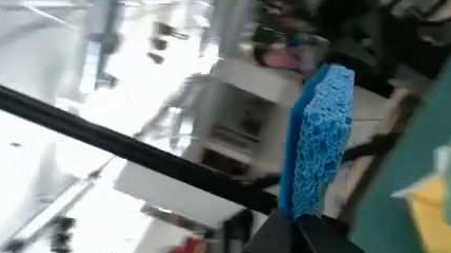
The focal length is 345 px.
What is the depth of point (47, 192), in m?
3.785
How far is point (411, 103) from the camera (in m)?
0.619
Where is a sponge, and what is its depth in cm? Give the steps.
Position in the image: (315, 132)
Edges: (287, 136), (344, 147)
Span in the image = √((344 - 287)² + (147 - 136)²) = 58 px
Physical span ≈ 1.7 cm
Distance = focal length × physical span / span in the image = 345 × 1.7 / 58 = 10.1 cm
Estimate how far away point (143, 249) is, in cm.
417.0
